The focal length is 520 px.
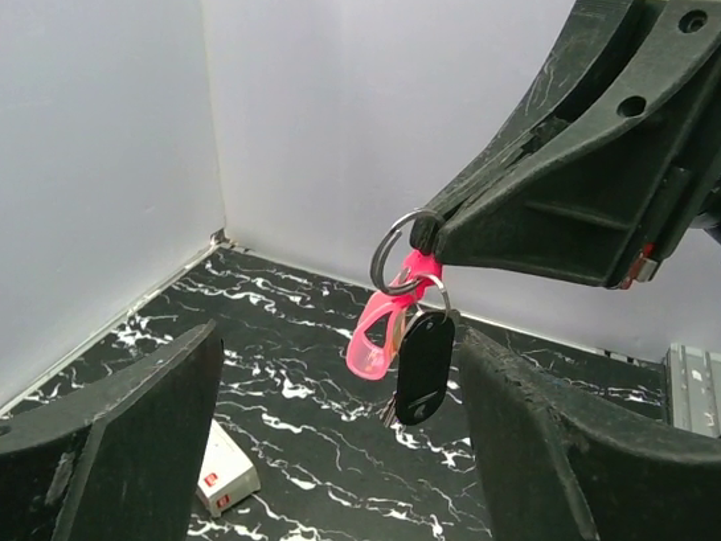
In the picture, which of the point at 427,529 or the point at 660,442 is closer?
the point at 660,442

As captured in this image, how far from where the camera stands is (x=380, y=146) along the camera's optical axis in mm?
738

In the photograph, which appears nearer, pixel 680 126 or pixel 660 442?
pixel 660 442

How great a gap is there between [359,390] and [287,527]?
191mm

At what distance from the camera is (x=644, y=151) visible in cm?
18.4

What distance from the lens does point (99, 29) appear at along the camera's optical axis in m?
0.63

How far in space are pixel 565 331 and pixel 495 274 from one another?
128mm

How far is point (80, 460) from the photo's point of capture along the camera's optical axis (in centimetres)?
7.1

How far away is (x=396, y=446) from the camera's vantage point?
570mm

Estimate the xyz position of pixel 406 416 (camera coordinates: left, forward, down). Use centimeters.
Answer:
(-1.6, 18.1, 5.1)

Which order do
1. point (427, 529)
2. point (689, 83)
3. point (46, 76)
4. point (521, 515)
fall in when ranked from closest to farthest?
point (521, 515) → point (689, 83) → point (427, 529) → point (46, 76)

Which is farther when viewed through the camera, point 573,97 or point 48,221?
point 48,221

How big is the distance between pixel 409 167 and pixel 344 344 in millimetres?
263

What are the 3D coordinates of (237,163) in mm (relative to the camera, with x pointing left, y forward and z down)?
(209, 875, -182)

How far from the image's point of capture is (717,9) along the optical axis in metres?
0.17

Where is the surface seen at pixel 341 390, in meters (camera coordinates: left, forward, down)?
(0.023, 0.636, 0.148)

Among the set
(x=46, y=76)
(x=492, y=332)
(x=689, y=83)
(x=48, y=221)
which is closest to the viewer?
(x=689, y=83)

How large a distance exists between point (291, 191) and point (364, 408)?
0.40 m

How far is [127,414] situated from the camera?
87mm

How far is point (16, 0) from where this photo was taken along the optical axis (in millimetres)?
533

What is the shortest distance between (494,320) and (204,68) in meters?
0.59

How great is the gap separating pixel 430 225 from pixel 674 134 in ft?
0.30

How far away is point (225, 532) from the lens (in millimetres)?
480
